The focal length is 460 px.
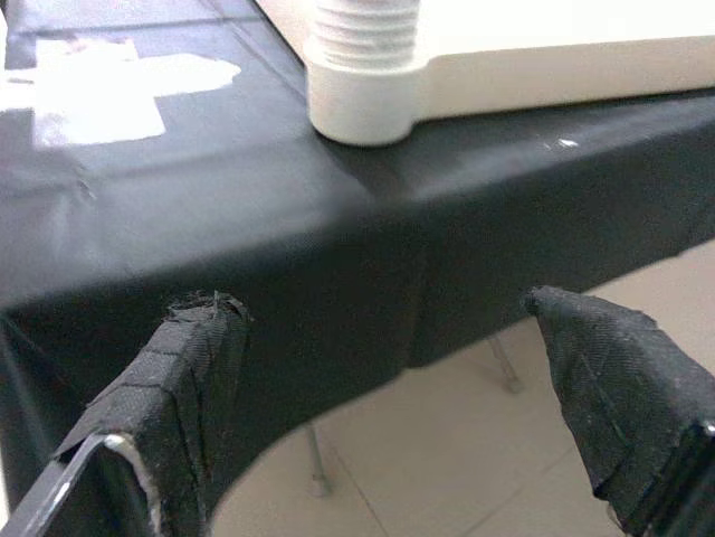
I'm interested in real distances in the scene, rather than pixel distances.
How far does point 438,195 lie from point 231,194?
0.09m

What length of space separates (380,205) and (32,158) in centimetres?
15.8

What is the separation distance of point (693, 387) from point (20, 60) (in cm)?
36.0

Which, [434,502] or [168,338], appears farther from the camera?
[434,502]

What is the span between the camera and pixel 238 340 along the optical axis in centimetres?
9.5

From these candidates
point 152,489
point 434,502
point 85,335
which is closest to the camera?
point 152,489

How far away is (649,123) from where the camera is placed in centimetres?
27.2

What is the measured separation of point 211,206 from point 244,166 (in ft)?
0.10

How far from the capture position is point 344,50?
201mm

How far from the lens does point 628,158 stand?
251mm

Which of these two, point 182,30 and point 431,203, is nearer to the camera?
point 431,203

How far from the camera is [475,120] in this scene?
0.26 metres

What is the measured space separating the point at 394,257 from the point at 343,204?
0.113 ft

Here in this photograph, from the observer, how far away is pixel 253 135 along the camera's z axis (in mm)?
229

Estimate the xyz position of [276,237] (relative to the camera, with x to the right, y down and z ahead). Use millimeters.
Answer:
(-33, -12, 179)

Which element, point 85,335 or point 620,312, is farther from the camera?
point 85,335

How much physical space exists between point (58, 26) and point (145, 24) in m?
0.06

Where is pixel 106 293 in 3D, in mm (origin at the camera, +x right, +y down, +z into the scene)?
(-88, 9, 157)

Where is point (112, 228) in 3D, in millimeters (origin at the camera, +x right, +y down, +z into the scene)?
(-95, -15, 173)

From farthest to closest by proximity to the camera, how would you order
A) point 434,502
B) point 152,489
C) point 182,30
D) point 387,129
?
point 434,502, point 182,30, point 387,129, point 152,489

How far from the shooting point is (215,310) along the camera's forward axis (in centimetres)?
8.7

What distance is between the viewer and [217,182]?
199mm

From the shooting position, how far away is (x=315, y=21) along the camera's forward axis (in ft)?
0.68
